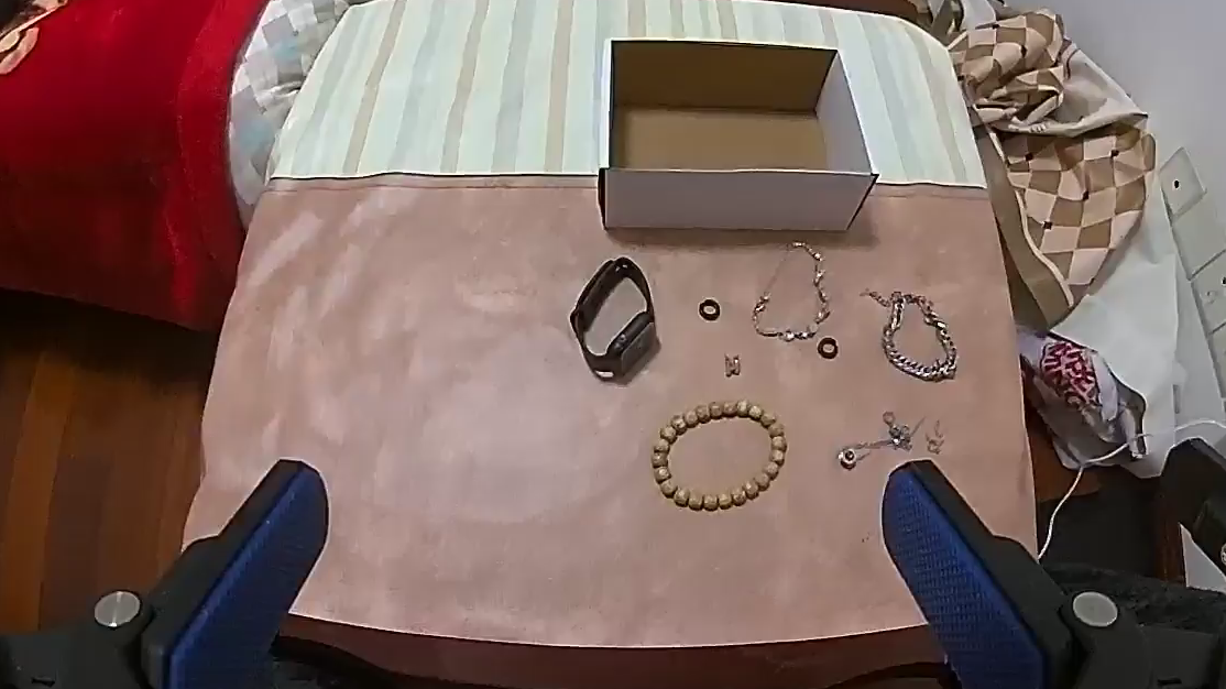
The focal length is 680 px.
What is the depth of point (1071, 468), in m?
0.770
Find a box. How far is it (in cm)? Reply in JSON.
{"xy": [721, 134], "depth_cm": 51.2}
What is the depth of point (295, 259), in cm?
46.3
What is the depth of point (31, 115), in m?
0.491
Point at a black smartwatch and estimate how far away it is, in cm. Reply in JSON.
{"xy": [636, 343], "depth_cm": 41.0}
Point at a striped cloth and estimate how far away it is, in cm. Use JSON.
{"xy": [464, 85], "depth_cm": 54.1}
